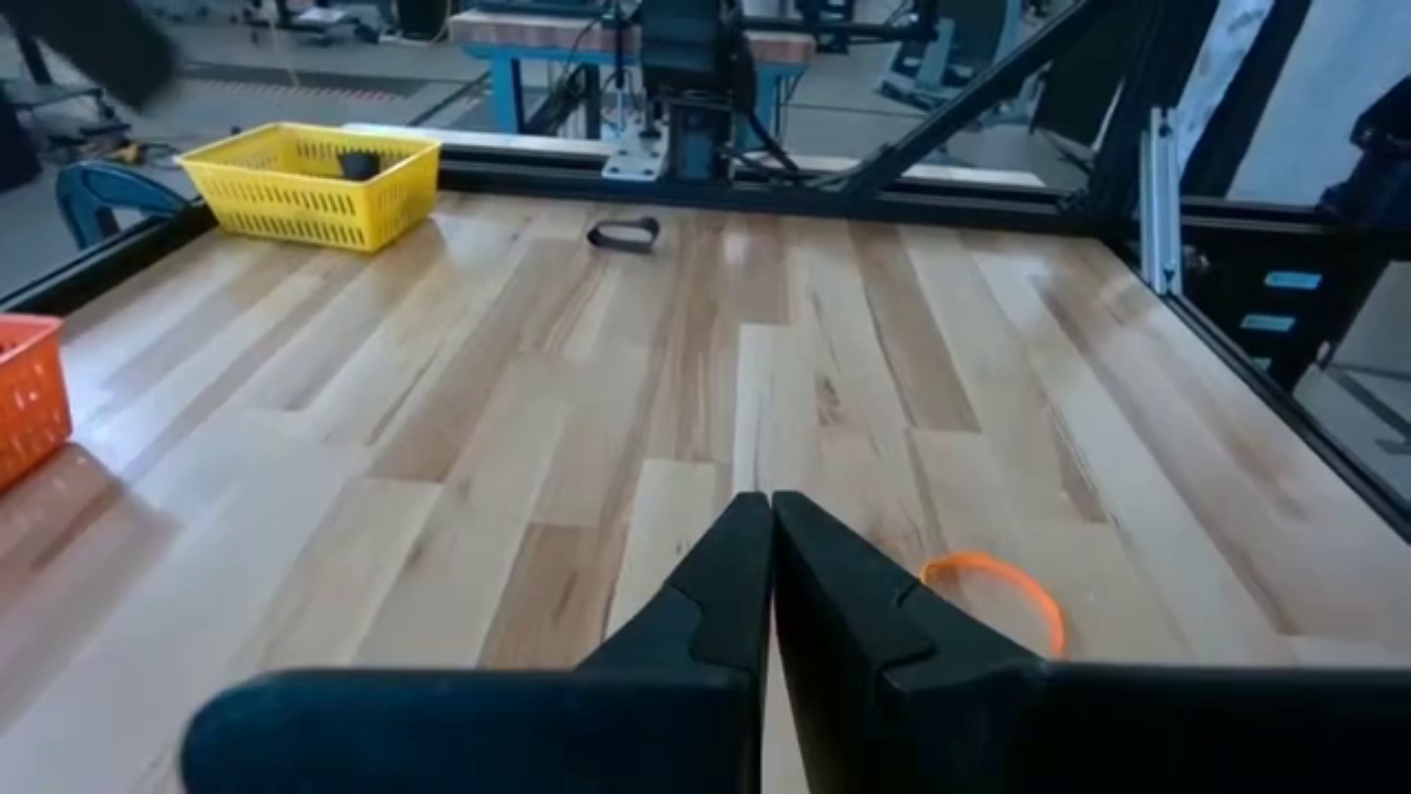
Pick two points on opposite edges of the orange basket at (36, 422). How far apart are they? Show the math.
Physical size ≈ 6.5 cm
Opposite edges: (36, 318), (36, 464)
Size in pixels = 464 - 318 = 146 px
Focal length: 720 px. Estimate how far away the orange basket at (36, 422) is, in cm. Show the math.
Depth = focal length × physical size / size in pixels = 720 × 6.5 / 146 = 32.1 cm
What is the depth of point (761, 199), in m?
0.62
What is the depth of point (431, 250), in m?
0.53
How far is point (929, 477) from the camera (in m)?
0.35
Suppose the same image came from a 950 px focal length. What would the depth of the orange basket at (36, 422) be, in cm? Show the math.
Depth = focal length × physical size / size in pixels = 950 × 6.5 / 146 = 42.3 cm
